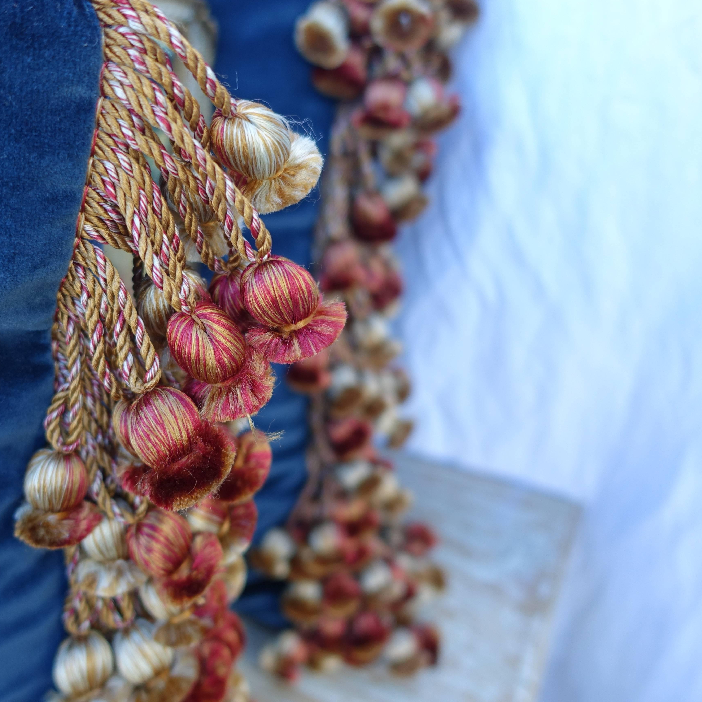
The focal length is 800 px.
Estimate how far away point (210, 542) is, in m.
0.187
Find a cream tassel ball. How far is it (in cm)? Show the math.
Position in the image: (287, 178)
Edge pixels: (255, 210), (316, 149)
Size in pixels = √((316 − 255)² + (210 − 149)²) = 86 px
Real size ≈ 1.7 cm
Distance from the camera = focal length × real size / size in pixels = 800 × 1.7 / 86 = 15.8 cm
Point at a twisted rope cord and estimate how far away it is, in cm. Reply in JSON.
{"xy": [168, 33], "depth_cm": 14.1}
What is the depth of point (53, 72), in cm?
14.0
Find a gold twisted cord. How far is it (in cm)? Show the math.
Position in the image: (179, 136)
Edge pixels: (106, 45), (269, 251)
Size in pixels = √((269 − 106)² + (251 − 45)²) = 263 px
Real size ≈ 4.8 cm
Distance from the camera = focal length × real size / size in pixels = 800 × 4.8 / 263 = 14.6 cm
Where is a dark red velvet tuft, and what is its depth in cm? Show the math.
Position in the image: (186, 471)
Edge pixels: (133, 492), (234, 443)
Size in pixels = √((234 − 133)² + (492 − 443)²) = 112 px
Real size ≈ 2.2 cm
Distance from the camera = focal length × real size / size in pixels = 800 × 2.2 / 112 = 15.7 cm
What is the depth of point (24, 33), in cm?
13.8
